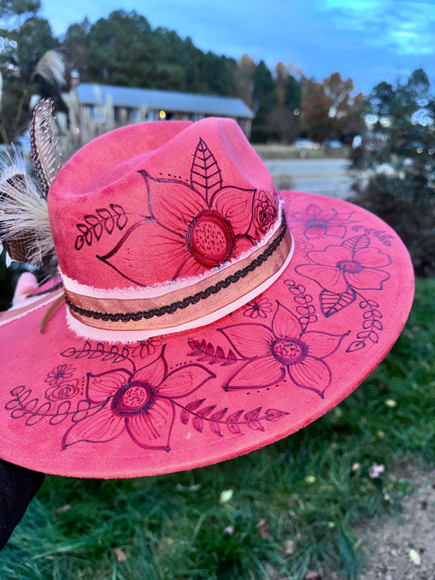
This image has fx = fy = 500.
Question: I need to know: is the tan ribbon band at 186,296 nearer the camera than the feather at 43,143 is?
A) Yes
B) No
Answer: A)

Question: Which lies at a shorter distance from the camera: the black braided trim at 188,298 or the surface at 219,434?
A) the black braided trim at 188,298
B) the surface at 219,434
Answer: B)

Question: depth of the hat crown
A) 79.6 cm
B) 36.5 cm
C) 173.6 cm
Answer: B)

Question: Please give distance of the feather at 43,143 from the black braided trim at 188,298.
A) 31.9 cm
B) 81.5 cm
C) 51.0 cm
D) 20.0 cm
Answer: D)

